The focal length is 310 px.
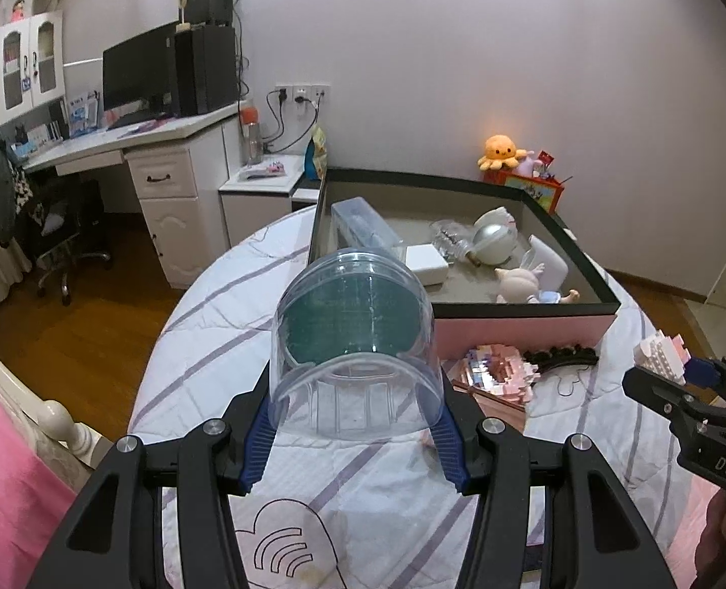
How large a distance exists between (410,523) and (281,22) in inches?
59.68

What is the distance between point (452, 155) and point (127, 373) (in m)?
1.631

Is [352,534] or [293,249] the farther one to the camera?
[293,249]

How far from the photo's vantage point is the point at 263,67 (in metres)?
1.039

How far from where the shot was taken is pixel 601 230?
1.385m

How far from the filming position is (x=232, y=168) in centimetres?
113.3

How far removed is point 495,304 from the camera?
0.655 ft

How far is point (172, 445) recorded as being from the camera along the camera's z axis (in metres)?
0.068

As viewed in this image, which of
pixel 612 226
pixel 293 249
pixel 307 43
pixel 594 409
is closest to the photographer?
pixel 594 409

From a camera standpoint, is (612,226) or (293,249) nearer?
(293,249)

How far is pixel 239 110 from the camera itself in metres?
1.066

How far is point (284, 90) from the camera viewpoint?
1107 millimetres

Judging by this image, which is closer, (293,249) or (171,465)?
(171,465)

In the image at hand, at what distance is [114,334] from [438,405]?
142.0cm

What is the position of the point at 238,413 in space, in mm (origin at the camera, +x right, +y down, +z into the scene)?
(-36, 35, 81)

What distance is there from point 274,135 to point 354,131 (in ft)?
1.201

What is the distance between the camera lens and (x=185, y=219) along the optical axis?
985 millimetres

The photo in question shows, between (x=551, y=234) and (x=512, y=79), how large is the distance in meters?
1.154

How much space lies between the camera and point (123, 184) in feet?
4.728

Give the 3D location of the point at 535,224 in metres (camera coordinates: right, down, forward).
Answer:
(0.226, -0.089, 0.353)

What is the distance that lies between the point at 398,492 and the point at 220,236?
3.987ft

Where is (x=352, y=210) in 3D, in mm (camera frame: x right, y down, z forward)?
(-9, -74, 267)

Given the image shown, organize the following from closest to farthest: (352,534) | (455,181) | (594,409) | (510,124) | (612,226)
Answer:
(352,534)
(594,409)
(455,181)
(510,124)
(612,226)
